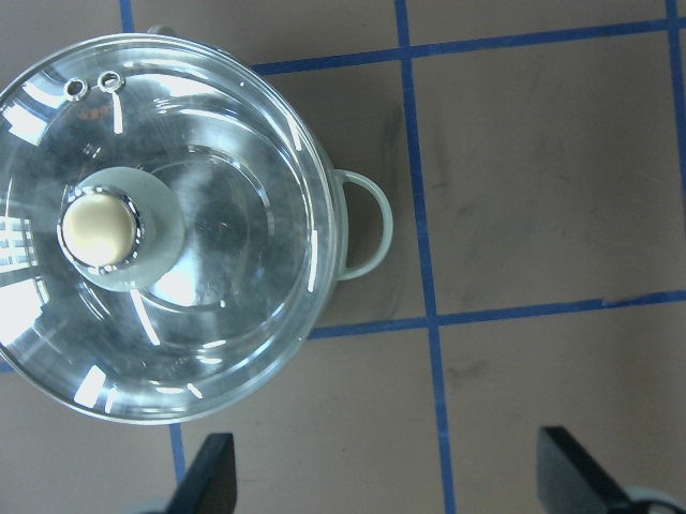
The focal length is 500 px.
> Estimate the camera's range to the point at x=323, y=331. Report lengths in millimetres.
That's 445 mm.
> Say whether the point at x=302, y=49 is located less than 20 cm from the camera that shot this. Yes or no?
no
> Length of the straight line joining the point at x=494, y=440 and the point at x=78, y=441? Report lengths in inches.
roughly 15 in
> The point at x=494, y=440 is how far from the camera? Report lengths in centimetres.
The point at x=494, y=440 sits about 45 cm away.
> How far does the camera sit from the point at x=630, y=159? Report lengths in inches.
Its depth is about 17 in.
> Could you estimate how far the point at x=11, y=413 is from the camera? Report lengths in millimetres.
Roughly 453 mm from the viewpoint.
